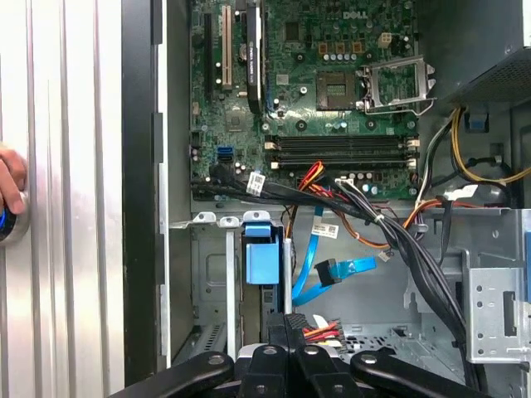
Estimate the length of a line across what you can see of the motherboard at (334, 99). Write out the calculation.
Physical span ≈ 23.5 cm
Endpoints: (192, 98), (418, 100)
Span in the image = √((418 - 192)² + (100 - 98)²) = 226 px
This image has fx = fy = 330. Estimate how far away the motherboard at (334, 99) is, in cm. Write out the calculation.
Distance from the camera = focal length · physical span / span in the image = 330 · 23.5 / 226 = 34.3 cm
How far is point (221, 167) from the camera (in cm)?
30.5
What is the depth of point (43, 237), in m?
0.38
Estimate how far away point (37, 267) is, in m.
0.38
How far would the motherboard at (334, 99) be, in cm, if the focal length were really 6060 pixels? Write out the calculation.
Distance from the camera = focal length · physical span / span in the image = 6060 · 23.5 / 226 = 630.1 cm
